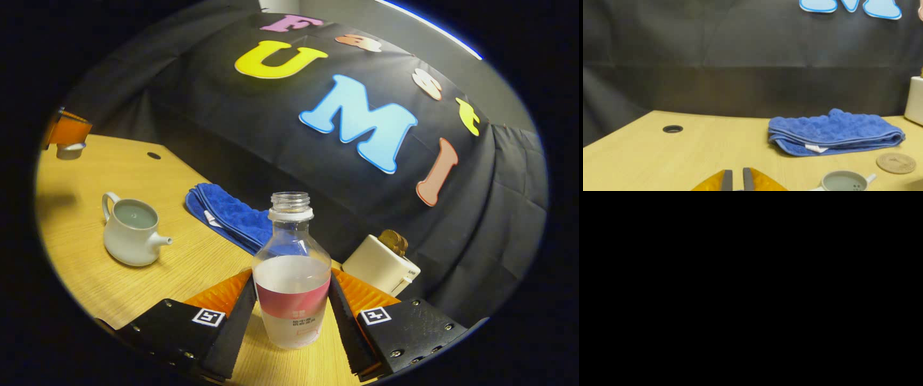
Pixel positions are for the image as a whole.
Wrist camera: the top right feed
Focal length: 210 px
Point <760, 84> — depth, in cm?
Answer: Estimated at 63.4 cm.
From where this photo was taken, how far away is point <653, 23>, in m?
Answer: It's 0.571 m away.
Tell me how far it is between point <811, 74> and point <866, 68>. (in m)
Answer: ~0.198 m
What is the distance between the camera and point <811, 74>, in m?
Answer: 0.620 m from the camera.
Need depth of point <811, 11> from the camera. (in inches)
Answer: Approximately 22.5 in.
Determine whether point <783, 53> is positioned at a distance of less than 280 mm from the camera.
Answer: Nope.
